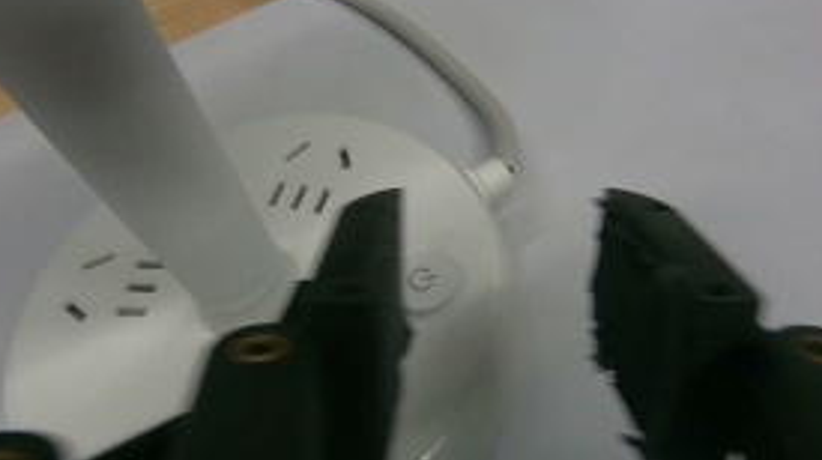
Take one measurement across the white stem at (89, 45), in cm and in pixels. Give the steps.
True size ≈ 2.2 cm
Opposite edges: (21, 107), (139, 1)
Size in pixels = √((139 − 21)² + (107 − 1)²) = 159 px
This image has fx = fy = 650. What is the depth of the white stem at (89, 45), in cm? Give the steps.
Depth = focal length × true size ÷ size in pixels = 650 × 2.2 ÷ 159 = 9.0 cm
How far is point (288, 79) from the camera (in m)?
0.236
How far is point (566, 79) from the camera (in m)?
0.218
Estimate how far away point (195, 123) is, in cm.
10.8
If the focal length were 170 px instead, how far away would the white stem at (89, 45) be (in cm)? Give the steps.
Depth = focal length × true size ÷ size in pixels = 170 × 2.2 ÷ 159 = 2.4 cm
